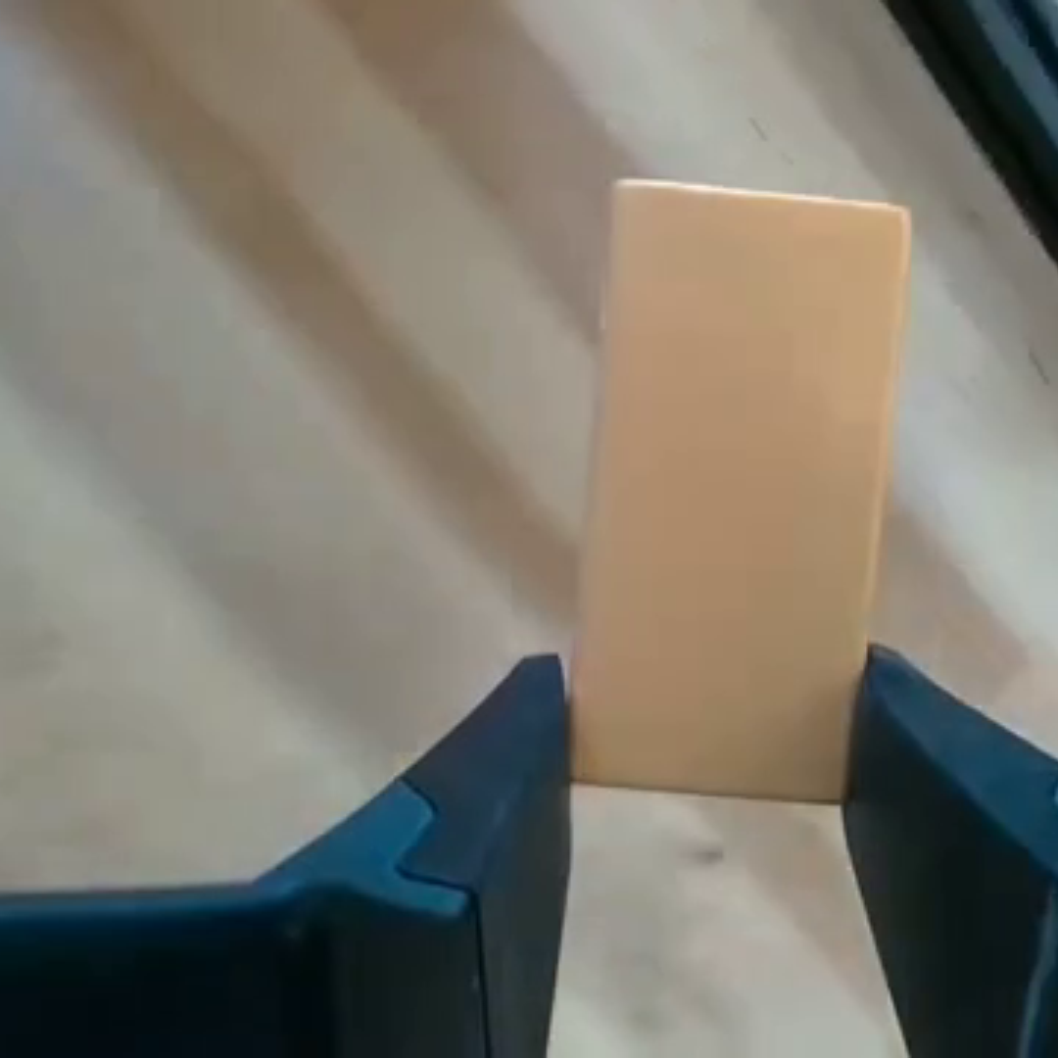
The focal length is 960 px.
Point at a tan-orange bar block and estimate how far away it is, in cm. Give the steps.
Pixel: (759, 277)
Edge pixels: (710, 791), (765, 194)
Apparent size = sqrt((765 - 710)^2 + (791 - 194)^2) = 600 px
Actual size ≈ 5.9 cm
Depth = focal length * actual size / apparent size = 960 * 5.9 / 600 = 9.4 cm
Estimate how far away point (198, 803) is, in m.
0.180
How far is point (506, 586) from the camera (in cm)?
19.4
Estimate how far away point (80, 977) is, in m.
0.036
